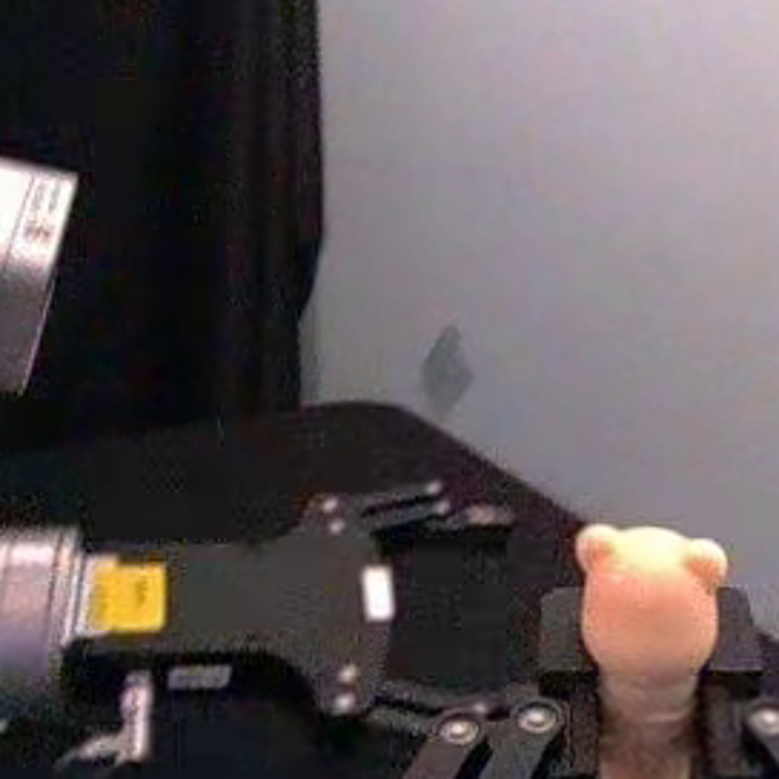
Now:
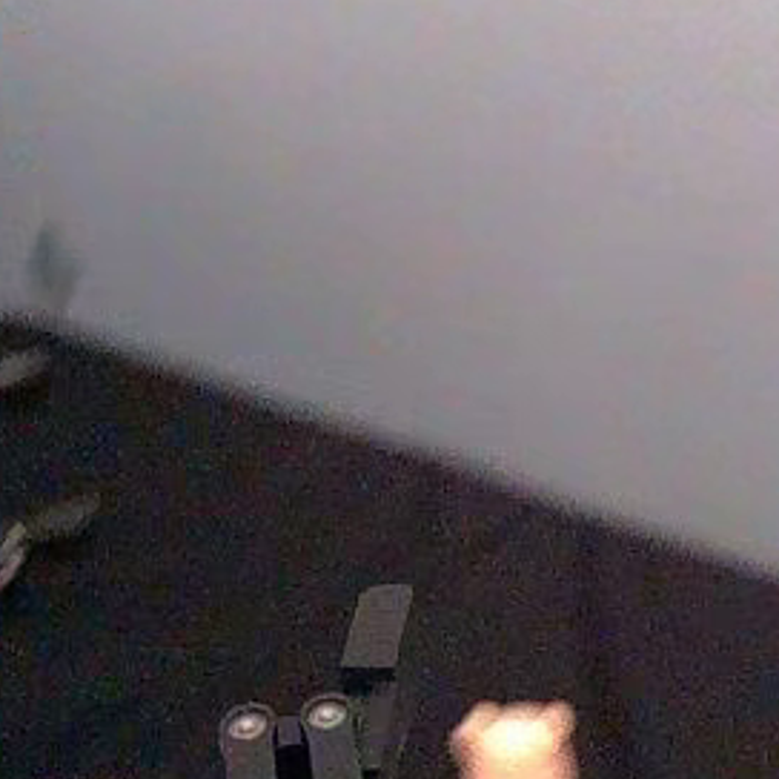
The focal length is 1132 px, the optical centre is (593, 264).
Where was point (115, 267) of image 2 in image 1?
[506, 386]
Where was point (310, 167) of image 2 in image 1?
[741, 338]
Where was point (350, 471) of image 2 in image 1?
hidden
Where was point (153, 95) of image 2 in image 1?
[588, 233]
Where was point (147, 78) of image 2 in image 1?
[586, 216]
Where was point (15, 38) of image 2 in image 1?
[463, 153]
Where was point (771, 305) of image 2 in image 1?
out of view
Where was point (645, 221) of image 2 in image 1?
out of view
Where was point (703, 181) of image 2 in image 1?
out of view
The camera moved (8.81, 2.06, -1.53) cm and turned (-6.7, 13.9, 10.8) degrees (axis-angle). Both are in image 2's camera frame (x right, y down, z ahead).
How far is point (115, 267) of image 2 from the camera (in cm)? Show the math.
Same point in image 1: (506, 386)
Lens distortion: small
With the camera's turn undone = (506, 386) rotated by (6.7, -13.9, -10.8) degrees = (235, 297)
Disparity in x = 235 - 115 = 120 px
Pixels from centre = 235 - 593 = -358 px
Depth = (focal length * move right - pixels from centre * move ahead) / disparity = (1132 * 8.81 - (-358) * (-1.53)) / 120 = (9972.92 - 547.74) / 120 = 9425.18 / 120 = 78.5 cm
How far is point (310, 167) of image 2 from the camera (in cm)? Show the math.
Same point in image 1: (741, 338)
Lens distortion: small
With the camera's turn undone = (741, 338) rotated by (6.7, -13.9, -10.8) degrees = (465, 203)
Disparity in x = 465 - 310 = 155 px
Pixels from centre = 465 - 593 = -128 px
Depth = (focal length * move right - pixels from centre * move ahead) / disparity = (1132 * 8.81 - (-128) * (-1.53)) / 155 = (9972.92 - 195.84) / 155 = 9777.08 / 155 = 63.1 cm
